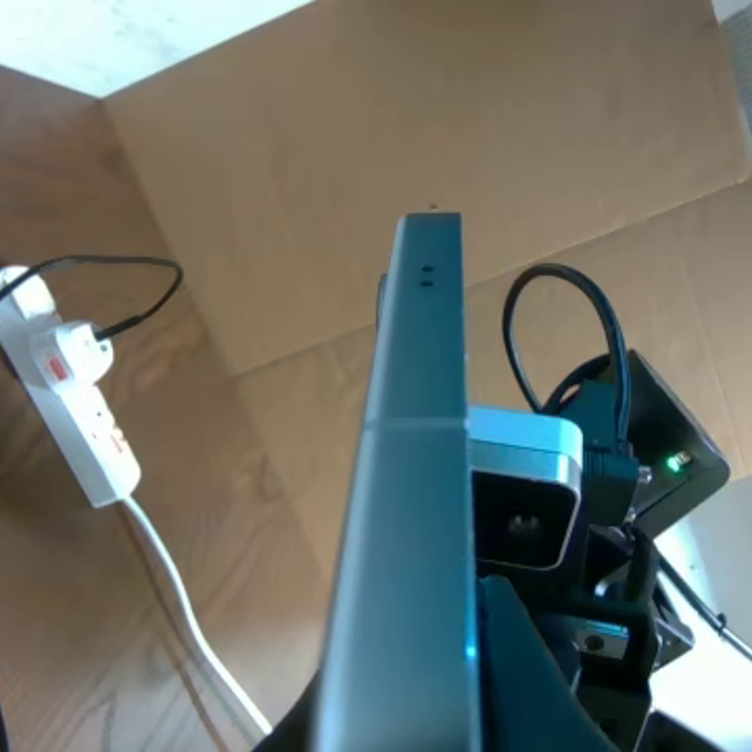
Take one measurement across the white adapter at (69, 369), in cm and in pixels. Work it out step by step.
Physical span ≈ 18.8 cm
Edge pixels: (21, 286), (135, 485)
Span in pixels = √((135 − 21)² + (485 − 286)²) = 229 px
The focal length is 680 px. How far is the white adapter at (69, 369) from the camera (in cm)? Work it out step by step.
Distance from the camera = focal length × physical span / span in pixels = 680 × 18.8 / 229 = 55.8 cm
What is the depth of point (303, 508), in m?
1.042
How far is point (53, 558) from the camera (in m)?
0.497
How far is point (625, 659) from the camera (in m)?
0.218
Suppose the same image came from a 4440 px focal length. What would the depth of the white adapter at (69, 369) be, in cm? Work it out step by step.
Distance from the camera = focal length × physical span / span in pixels = 4440 × 18.8 / 229 = 364.5 cm
